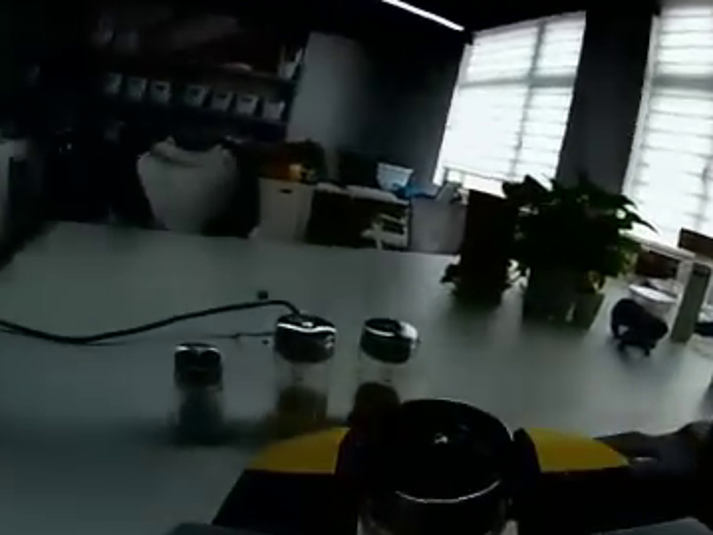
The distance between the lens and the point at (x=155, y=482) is 1.0 ft.
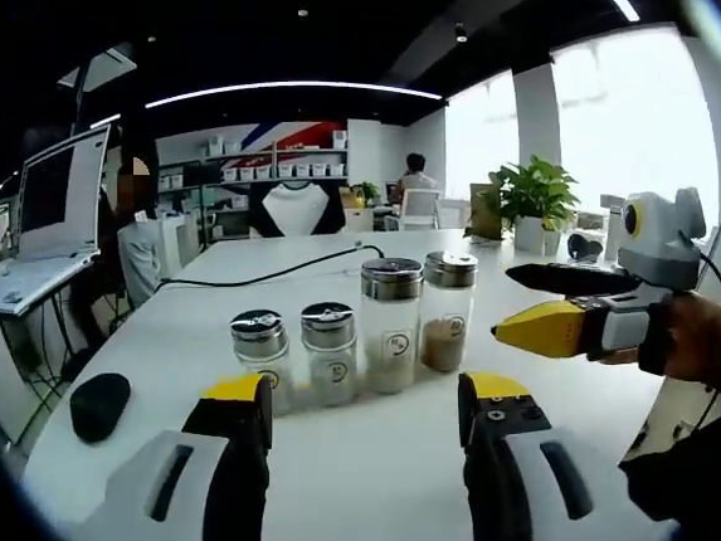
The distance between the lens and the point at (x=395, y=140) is 16.6 ft.
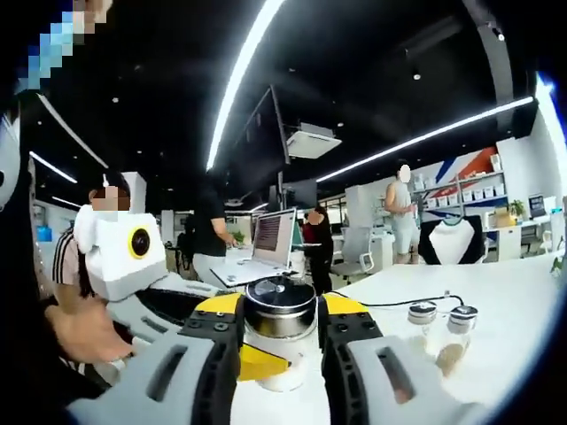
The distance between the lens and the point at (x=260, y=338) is 0.3 ft.
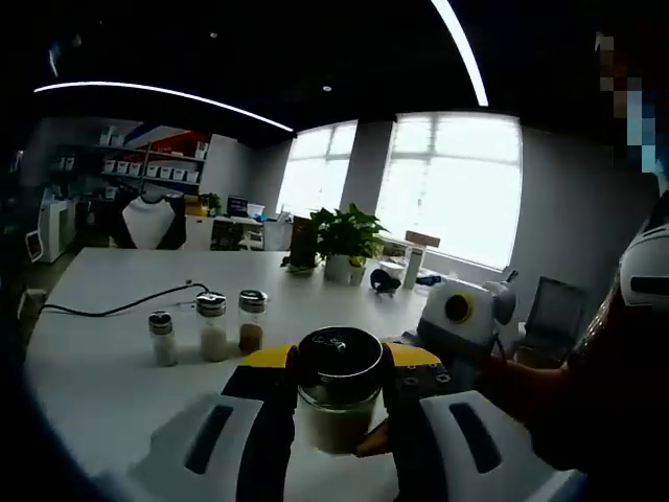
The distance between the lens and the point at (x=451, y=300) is 0.6 ft.
